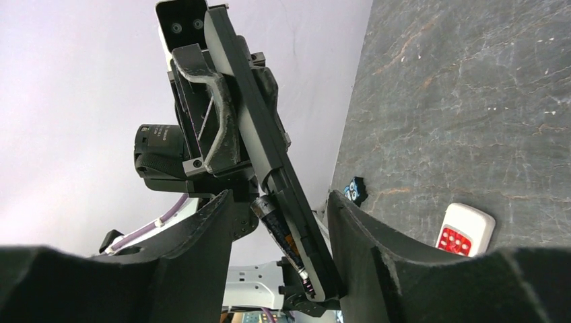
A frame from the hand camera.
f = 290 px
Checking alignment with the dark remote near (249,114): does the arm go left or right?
left
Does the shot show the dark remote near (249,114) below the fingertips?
no
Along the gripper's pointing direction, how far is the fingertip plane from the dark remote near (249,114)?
around 0.017 metres
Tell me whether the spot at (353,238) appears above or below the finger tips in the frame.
below
